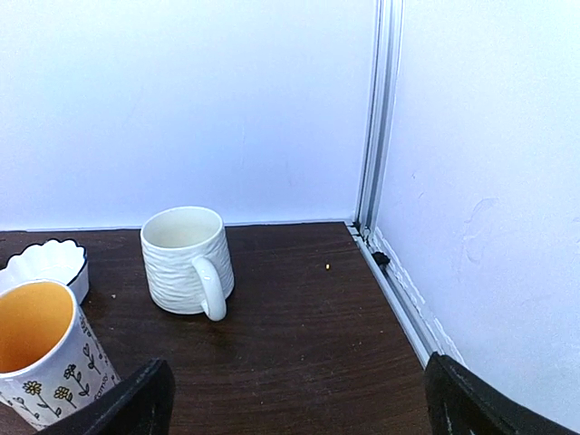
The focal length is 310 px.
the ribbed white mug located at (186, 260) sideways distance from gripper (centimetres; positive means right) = -11
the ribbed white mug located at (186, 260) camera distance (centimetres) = 28
